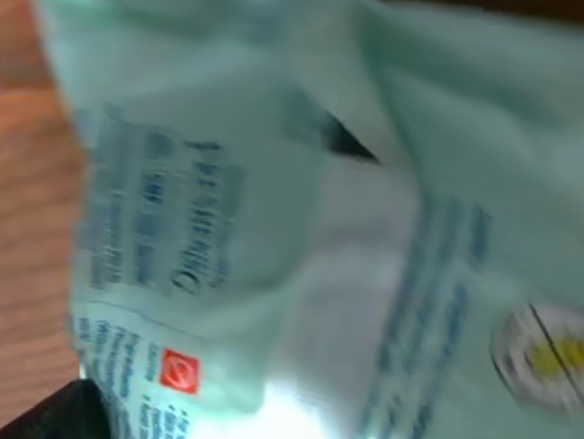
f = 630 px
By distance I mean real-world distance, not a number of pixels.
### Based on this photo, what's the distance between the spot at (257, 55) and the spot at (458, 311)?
3.9 centimetres

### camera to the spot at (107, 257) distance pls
8.8 centimetres

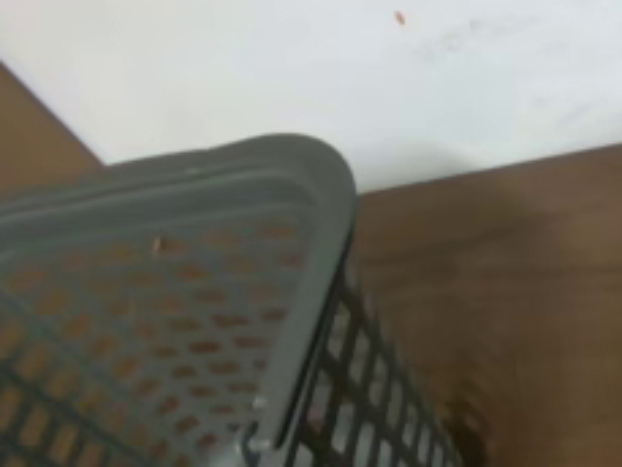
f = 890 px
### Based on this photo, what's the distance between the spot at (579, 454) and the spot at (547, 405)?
4.7 centimetres

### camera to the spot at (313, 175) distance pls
42.2 centimetres

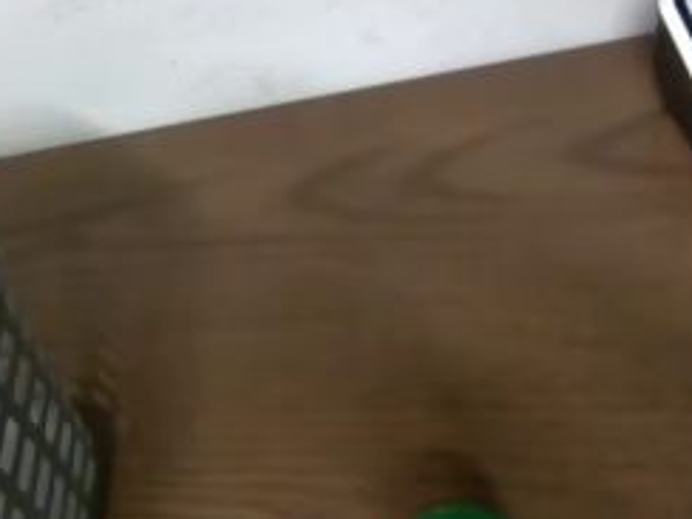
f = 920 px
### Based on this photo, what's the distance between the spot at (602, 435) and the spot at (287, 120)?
33.4 centimetres

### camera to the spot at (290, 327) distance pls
62.2 centimetres

